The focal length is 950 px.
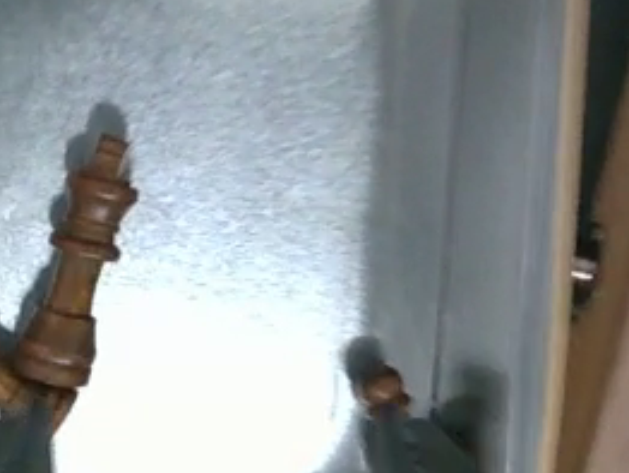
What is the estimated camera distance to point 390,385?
0.23m

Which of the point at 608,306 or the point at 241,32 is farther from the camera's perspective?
the point at 608,306

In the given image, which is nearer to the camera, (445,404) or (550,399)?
(550,399)

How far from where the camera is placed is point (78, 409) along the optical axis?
0.22m

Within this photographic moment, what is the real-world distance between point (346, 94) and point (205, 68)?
3.5cm

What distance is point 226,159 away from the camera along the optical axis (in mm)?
220

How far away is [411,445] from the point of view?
0.09m

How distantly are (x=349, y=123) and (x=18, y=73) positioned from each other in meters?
0.08

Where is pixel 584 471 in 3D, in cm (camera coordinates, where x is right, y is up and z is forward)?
(6.2, -5.4, 23.2)

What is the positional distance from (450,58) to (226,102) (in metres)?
0.06

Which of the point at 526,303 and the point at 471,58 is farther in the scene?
the point at 471,58

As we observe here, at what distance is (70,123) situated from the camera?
20.8cm

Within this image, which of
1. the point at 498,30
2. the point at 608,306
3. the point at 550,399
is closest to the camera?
the point at 550,399

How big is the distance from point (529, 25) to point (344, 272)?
0.07 metres

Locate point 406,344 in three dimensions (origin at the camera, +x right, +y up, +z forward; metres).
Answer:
(0.022, -0.026, 0.237)

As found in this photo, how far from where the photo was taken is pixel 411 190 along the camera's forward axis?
0.23 m

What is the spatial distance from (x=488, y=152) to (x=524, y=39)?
0.090ft

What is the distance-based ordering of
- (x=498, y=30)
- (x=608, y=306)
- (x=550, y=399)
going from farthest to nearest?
(x=608, y=306) → (x=498, y=30) → (x=550, y=399)

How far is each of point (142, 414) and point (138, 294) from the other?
28 mm

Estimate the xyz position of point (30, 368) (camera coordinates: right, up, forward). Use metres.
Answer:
(-0.060, -0.028, 0.198)

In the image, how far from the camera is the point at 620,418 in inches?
9.08

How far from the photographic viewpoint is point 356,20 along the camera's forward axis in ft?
0.74

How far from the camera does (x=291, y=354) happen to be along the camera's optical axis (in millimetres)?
229
